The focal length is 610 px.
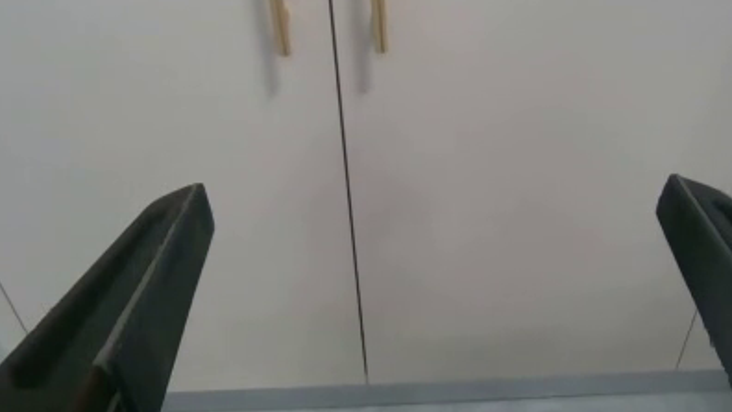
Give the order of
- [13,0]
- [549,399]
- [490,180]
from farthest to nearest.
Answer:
1. [549,399]
2. [490,180]
3. [13,0]

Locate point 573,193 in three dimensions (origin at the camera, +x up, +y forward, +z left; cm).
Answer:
(1.2, 54.6, -19.0)

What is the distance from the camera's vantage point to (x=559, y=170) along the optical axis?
1.745 feet

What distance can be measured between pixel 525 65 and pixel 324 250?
0.25m

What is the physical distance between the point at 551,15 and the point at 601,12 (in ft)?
0.12

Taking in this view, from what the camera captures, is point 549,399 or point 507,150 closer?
point 507,150

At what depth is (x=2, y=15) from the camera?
459 mm

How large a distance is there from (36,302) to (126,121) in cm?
23.8

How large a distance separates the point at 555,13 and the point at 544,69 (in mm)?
44

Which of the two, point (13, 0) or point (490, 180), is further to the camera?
point (490, 180)

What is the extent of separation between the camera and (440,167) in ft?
1.74

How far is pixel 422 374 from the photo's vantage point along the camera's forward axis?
685 mm

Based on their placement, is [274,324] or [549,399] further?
[549,399]

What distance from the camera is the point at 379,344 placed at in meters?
0.66

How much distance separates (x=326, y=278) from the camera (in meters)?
0.60

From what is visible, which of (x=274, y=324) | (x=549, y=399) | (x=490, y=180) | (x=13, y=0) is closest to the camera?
(x=13, y=0)

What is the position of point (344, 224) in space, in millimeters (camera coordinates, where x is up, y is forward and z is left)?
(-17, 564, 19)

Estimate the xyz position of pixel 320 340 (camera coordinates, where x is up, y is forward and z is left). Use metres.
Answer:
(-0.145, 0.652, 0.048)

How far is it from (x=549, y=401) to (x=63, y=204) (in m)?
0.59

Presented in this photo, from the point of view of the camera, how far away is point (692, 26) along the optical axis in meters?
0.46

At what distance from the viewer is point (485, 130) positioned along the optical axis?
50.9 cm

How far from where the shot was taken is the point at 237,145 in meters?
0.52

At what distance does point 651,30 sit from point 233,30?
0.32 meters
